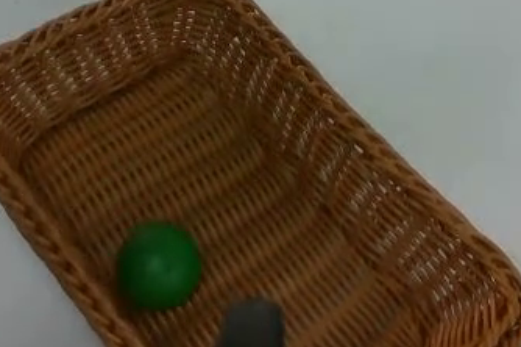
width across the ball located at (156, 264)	4.5 centimeters
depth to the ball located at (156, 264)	48.3 centimeters
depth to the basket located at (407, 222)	51.4 centimeters
